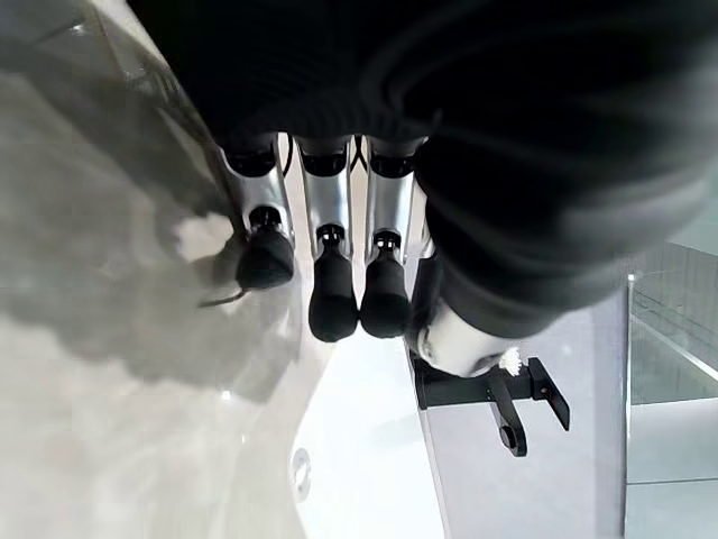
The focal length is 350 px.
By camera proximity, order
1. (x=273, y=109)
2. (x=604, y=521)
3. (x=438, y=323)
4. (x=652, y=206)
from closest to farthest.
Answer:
(x=652, y=206) < (x=273, y=109) < (x=438, y=323) < (x=604, y=521)

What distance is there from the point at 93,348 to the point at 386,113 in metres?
0.08

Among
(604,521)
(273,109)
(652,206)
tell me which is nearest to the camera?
(652,206)

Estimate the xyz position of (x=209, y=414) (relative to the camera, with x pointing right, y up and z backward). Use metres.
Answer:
(-0.048, -0.038, -0.108)

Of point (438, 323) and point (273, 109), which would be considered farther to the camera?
point (438, 323)

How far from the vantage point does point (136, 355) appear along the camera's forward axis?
8.8cm

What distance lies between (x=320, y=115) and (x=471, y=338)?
0.06m

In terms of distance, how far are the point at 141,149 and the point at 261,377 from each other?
0.09 meters

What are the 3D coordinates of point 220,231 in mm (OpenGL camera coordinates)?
(-47, 19, -113)

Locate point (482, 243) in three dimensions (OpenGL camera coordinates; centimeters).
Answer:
(2.1, 0.8, -6.3)

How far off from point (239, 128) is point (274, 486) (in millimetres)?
131

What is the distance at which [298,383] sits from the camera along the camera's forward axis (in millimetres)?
167

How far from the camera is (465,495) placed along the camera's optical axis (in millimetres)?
706

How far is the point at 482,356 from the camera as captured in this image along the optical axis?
3.70 inches

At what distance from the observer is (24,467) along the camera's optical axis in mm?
60

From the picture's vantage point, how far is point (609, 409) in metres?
0.61

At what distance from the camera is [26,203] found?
69 mm

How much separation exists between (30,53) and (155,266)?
0.05 meters

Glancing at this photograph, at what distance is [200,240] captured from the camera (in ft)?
0.34

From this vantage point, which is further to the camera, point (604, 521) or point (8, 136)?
point (604, 521)

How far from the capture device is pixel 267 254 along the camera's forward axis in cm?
11.6

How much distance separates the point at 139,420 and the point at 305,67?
8.5cm
